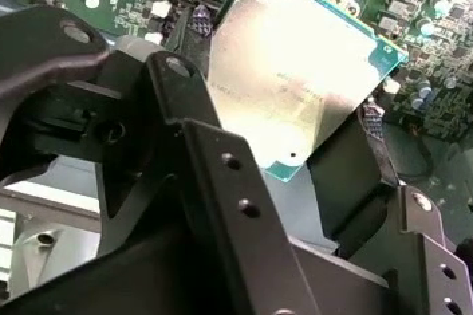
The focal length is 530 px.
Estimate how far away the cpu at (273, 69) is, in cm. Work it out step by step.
Physical size ≈ 4.5 cm
Endpoints: (215, 29), (345, 118)
Size in the image = √((345 - 215)² + (118 - 29)²) = 158 px
Distance = focal length × physical size / size in the image = 530 × 4.5 / 158 = 15.1 cm
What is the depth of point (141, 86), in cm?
11.8
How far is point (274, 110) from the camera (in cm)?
15.4
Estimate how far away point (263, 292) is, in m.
0.07
